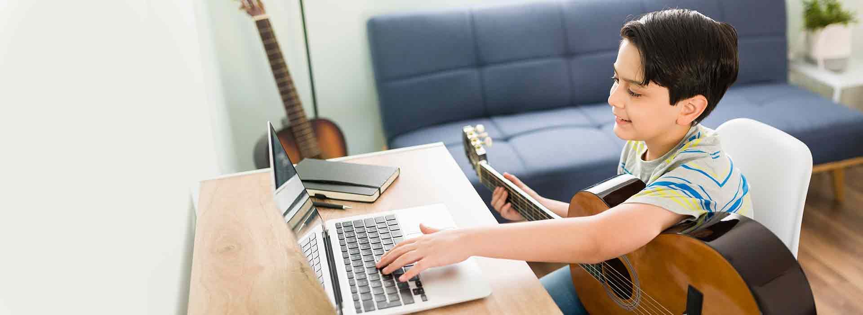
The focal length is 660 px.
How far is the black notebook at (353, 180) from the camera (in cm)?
137.0
